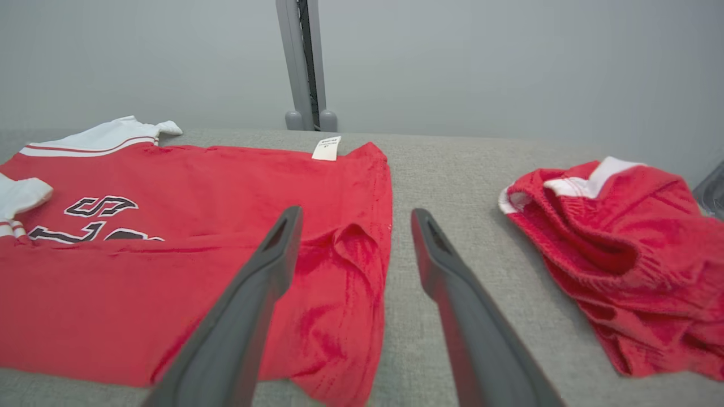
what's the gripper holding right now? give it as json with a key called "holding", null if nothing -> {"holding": null}
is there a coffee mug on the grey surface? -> no, there isn't one
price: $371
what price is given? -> the price given is $371.
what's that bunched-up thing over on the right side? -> a crumpled red and white garment
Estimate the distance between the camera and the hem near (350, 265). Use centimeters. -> Roughly 17.6cm
